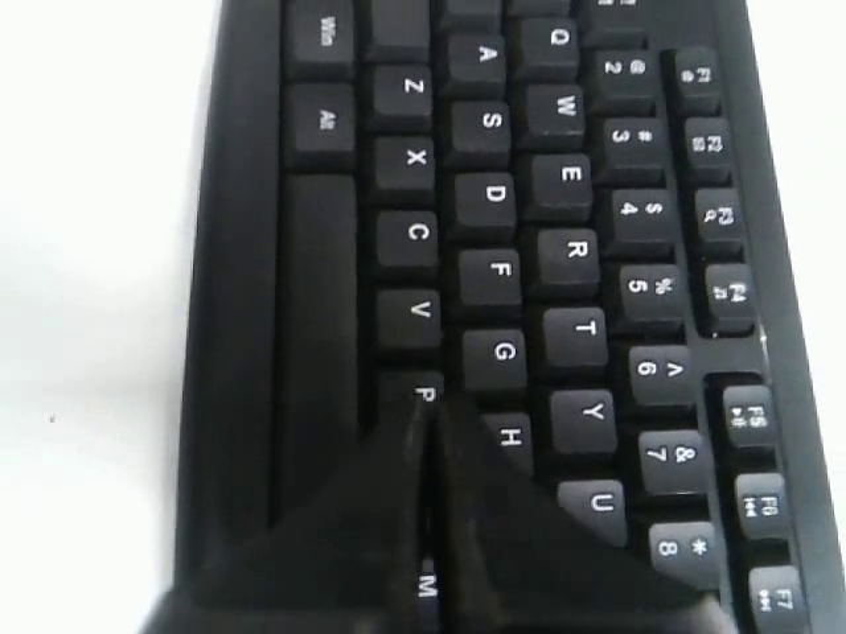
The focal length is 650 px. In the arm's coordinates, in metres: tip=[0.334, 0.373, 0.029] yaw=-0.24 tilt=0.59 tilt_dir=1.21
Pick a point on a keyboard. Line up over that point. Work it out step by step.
Keyboard: at (504, 201)
Where the gripper would land: (419, 468)
Offset right in the image: about 0.020 m
Offset up in the image: about 0.062 m
Image right, in the arm's axes = (cos(yaw), sin(yaw)) = (cos(-0.24), sin(-0.24)) = (0.971, -0.238)
Image up, in the arm's axes = (-sin(yaw), cos(yaw)) = (0.238, 0.971)
Move = offset right * image right + offset up * image up = 0.020 * (0.971, -0.238) + 0.062 * (0.238, 0.971) = (0.034, 0.055) m
Target = tip + move = (0.334, 0.373) + (0.034, 0.055) = (0.368, 0.428) m
Length of the move = sqrt(0.034^2 + 0.055^2) = 0.065 m
Lined up before the move (within 0.02 m)? 0.065 >= 0.02, so no
